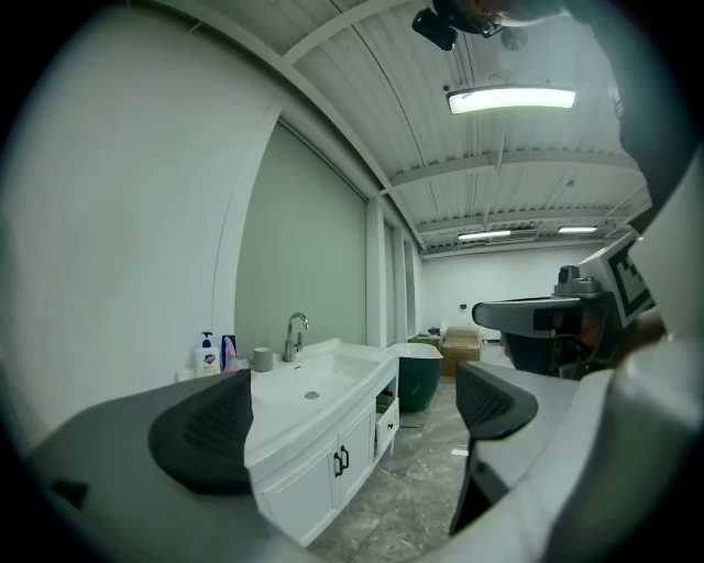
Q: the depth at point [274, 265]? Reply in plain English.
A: The scene depth at point [274, 265] is 0.98 m.
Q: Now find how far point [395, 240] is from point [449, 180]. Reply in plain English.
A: The straight-line distance between point [449, 180] and point [395, 240] is 1.38 m.
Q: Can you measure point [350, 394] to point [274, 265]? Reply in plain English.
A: Point [350, 394] and point [274, 265] are 0.84 m apart.
